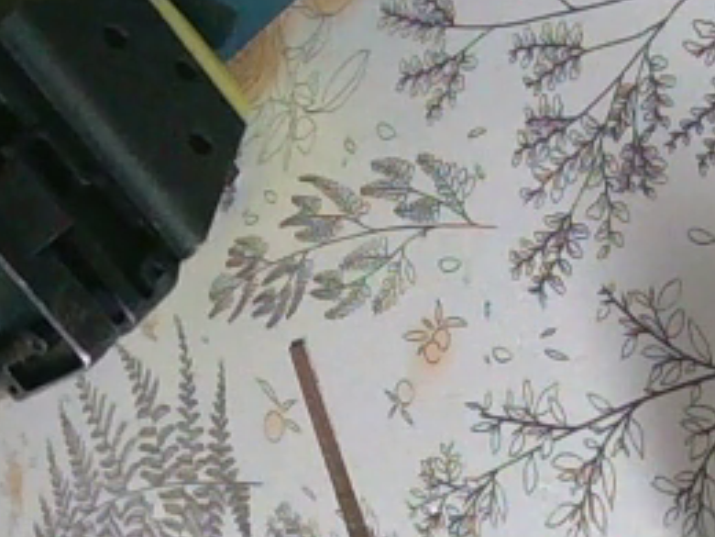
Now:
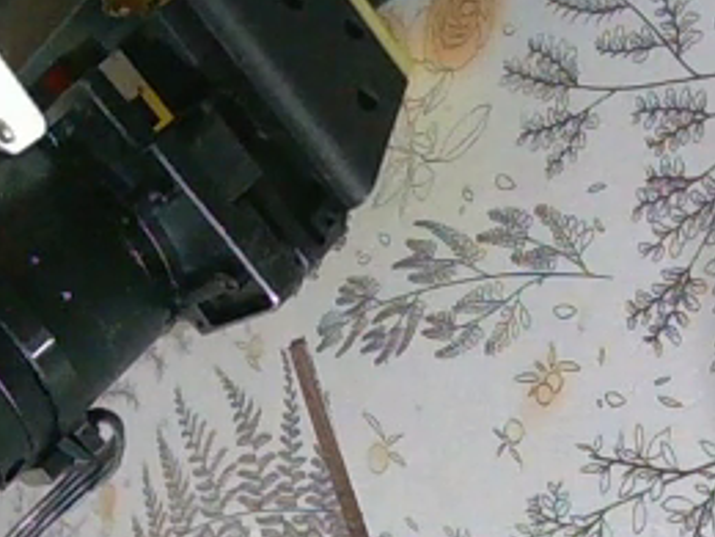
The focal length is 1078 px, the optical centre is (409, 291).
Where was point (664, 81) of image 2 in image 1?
[540, 15]
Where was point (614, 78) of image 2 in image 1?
[491, 15]
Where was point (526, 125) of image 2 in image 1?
[405, 69]
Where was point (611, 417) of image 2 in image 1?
[500, 373]
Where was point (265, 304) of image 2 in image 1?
moved
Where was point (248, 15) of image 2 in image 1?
moved
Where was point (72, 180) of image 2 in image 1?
moved
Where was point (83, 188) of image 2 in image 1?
moved
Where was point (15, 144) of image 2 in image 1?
moved
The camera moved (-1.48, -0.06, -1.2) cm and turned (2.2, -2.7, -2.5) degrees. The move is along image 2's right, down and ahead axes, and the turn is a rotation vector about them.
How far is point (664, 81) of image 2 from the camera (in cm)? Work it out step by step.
Match in image 1: (540, 15)
Lens distortion: small
Without the rotation = (540, 15) rotated by (-2.2, 2.7, 2.5) degrees = (601, 64)
Shift in x = 601 - 664 = -63 px
Pixels from centre = 601 - 409 = 192 px
Depth = (focal length * move right - pixels from centre * move ahead) / shift = (1078 * (-1.48) - 192 * (-1.2)) / (-63) = (-1595.44 - (-230.4)) / (-63) = -1365.04 / (-63) = 21.7 cm
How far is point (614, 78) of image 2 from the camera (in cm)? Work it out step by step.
Match in image 1: (491, 15)
Lens distortion: small
Without the rotation = (491, 15) rotated by (-2.2, 2.7, 2.5) degrees = (552, 62)
Shift in x = 552 - 614 = -62 px
Pixels from centre = 552 - 409 = 143 px
Depth = (focal length * move right - pixels from centre * move ahead) / shift = (1078 * (-1.48) - 143 * (-1.2)) / (-62) = (-1595.44 - (-171.6)) / (-62) = -1423.84 / (-62) = 23.0 cm
